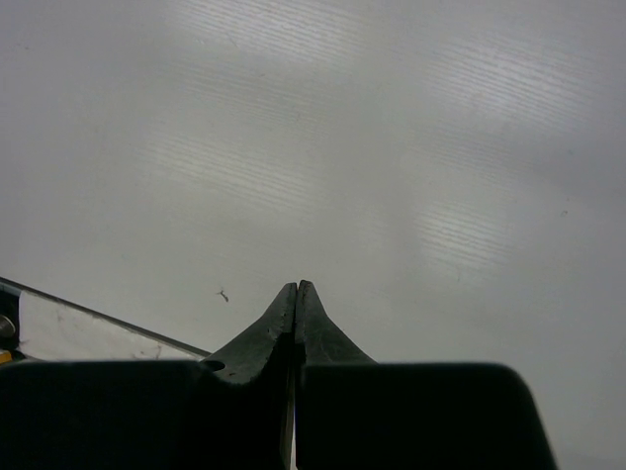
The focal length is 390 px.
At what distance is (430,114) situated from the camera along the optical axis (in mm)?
279

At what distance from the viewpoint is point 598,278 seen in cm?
29.8

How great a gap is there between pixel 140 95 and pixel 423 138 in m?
0.225

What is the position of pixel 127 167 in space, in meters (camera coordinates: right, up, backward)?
(-0.162, 0.058, -0.339)

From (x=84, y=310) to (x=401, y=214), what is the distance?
340 millimetres

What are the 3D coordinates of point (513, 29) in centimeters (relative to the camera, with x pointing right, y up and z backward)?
(13.0, 13.4, -25.2)

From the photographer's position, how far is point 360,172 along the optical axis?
30.3 cm

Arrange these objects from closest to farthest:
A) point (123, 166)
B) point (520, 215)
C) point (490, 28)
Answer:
1. point (490, 28)
2. point (520, 215)
3. point (123, 166)

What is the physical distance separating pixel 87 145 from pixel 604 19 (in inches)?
15.52

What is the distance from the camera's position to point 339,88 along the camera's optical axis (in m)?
0.284

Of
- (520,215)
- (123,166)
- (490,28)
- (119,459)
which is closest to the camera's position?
(119,459)

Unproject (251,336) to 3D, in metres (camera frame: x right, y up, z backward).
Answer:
(-0.014, -0.024, -0.092)

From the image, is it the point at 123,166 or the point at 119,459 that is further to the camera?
the point at 123,166

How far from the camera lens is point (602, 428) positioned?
13.54 inches

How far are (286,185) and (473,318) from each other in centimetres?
19.2

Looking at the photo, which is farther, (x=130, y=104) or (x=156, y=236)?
(x=156, y=236)

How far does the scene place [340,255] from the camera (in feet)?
1.085

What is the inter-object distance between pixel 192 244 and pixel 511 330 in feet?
0.943

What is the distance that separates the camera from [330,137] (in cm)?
29.7

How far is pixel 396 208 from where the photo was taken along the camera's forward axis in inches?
12.11

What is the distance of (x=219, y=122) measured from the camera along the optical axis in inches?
12.18

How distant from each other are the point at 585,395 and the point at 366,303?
207 mm

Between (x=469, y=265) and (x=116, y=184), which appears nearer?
(x=469, y=265)
